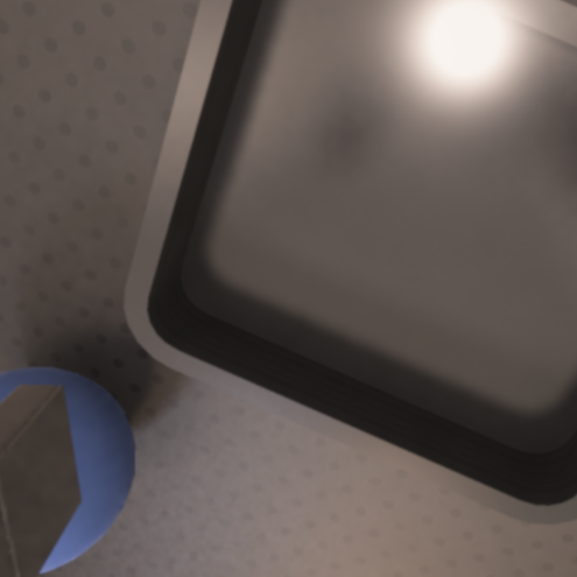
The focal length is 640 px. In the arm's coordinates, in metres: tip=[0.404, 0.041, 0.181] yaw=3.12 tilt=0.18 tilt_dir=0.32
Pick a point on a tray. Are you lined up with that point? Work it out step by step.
Tray: at (450, 219)
Going straight down, the gripper lands at: (442, 230)
Error right in the picture: about 0.002 m
Error up in the picture: about 0.003 m
Picture right, in the arm's axes = (cos(yaw), sin(yaw)) = (cos(3.12), sin(3.12)) = (-1.000, 0.022)
Picture up, in the arm's axes = (-sin(yaw), cos(yaw)) = (-0.022, -1.000)
Move = error right * picture right + error up * picture up = 0.002 * (-1.000, 0.022) + 0.003 * (-0.022, -1.000) = (-0.002, -0.003) m
New position = tip + move = (0.404, 0.041) + (-0.002, -0.003) = (0.402, 0.038) m
Length of the move = sqrt((-0.002)^2 + (-0.003)^2) = 0.004 m
Lined up (within 0.02 m)? 0.004 < 0.02, so yes
